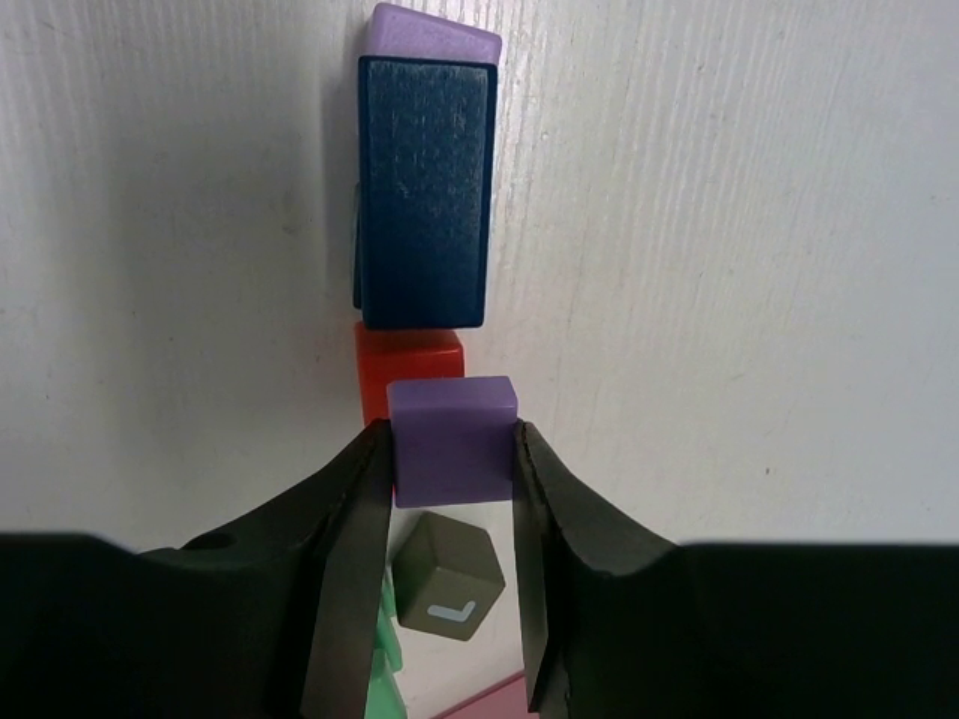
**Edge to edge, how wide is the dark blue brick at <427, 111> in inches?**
1.1

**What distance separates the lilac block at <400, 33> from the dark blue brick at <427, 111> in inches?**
0.8

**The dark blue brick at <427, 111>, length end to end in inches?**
2.3

